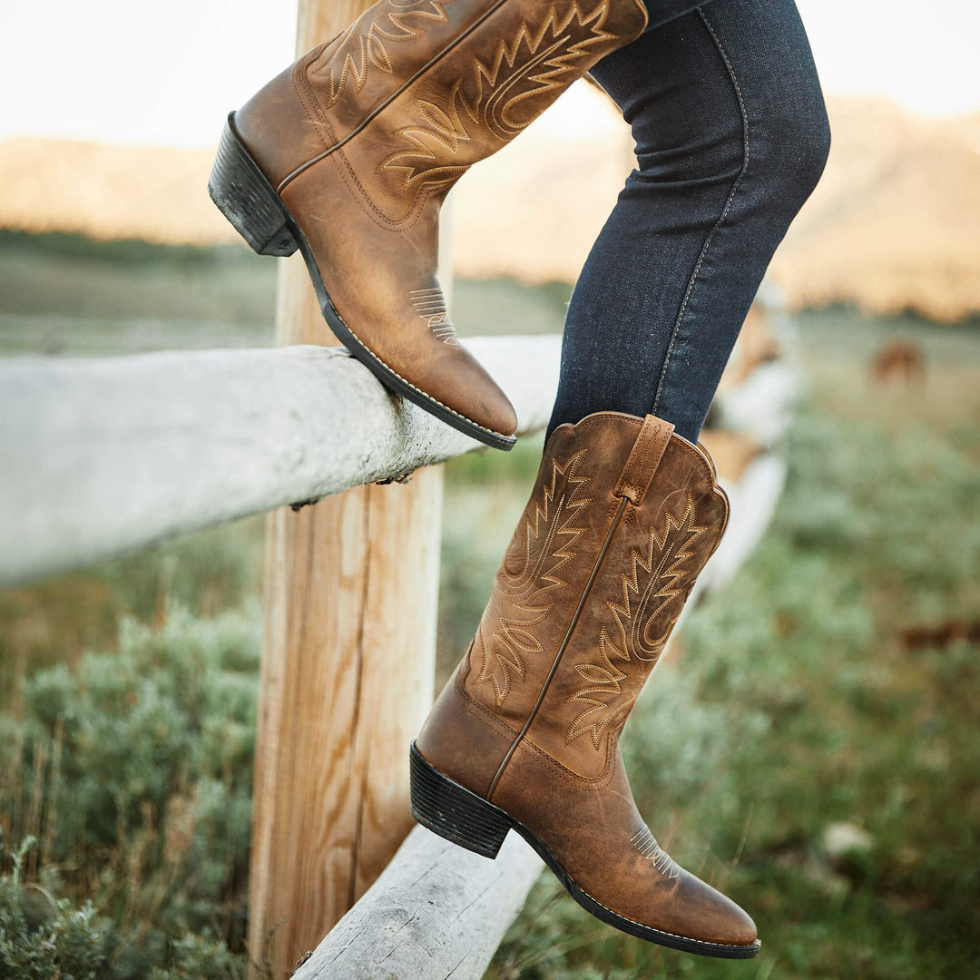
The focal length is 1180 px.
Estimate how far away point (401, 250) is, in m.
0.797
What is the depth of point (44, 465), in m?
0.539
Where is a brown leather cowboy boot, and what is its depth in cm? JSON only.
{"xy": [584, 678], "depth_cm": 84.4}
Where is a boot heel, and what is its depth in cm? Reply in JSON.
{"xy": [249, 198], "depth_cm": 82.4}
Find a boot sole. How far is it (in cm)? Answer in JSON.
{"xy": [489, 839], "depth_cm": 86.6}
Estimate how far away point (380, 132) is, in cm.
78.2
